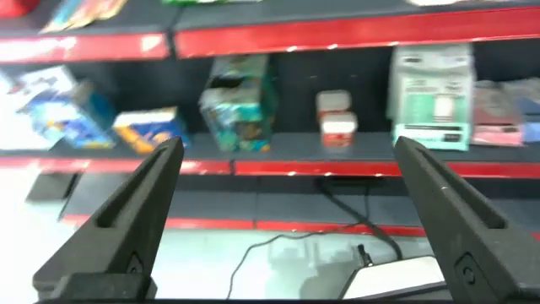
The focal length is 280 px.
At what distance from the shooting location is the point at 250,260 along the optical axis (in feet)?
3.504

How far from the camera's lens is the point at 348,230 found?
1014 millimetres

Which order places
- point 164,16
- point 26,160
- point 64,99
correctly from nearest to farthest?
point 164,16 < point 64,99 < point 26,160

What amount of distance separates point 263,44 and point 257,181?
734 mm

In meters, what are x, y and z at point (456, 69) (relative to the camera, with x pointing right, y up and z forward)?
(0.463, 0.217, 0.688)

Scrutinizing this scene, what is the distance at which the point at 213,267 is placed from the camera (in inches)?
42.05

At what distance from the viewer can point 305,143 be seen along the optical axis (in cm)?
76.6

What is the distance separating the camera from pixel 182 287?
104.6 cm

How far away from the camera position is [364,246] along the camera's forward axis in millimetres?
1037

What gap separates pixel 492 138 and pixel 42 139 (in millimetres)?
1237

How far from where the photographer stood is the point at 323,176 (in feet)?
3.603

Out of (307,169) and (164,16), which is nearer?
(164,16)

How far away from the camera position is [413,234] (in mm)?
996

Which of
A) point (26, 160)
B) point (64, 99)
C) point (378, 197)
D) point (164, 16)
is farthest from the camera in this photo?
point (378, 197)

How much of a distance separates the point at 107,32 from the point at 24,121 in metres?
0.558

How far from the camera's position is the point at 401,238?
1.025 meters

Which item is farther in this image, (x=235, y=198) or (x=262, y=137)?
(x=235, y=198)

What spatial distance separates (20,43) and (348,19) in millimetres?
549

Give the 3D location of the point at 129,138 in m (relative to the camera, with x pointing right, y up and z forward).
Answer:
(-0.376, 0.048, 0.737)

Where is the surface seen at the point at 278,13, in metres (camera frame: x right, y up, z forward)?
(0.011, 0.218, 0.422)

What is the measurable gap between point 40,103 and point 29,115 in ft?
0.546

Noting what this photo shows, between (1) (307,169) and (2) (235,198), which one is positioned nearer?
(1) (307,169)

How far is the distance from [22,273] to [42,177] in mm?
436
